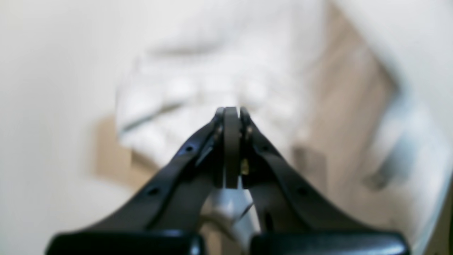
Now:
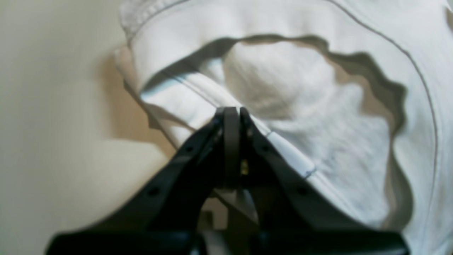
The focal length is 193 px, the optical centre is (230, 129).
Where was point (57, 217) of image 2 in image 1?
hidden
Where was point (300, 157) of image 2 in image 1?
hidden
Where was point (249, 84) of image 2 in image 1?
hidden
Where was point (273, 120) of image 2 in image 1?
hidden
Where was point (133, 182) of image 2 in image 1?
hidden
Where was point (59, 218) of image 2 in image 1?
hidden
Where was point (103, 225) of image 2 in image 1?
on the gripper
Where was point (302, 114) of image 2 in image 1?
hidden
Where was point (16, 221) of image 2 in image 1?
[43, 243]
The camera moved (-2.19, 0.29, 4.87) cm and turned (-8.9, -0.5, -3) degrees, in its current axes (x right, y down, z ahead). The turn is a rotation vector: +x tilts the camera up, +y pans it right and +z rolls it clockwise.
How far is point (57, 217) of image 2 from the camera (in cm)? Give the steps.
Same point in image 1: hidden, so can't triangulate
Depth ≈ 11.2 cm
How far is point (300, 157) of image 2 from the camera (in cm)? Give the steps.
Same point in image 1: hidden, so can't triangulate
Depth ≈ 11.9 cm
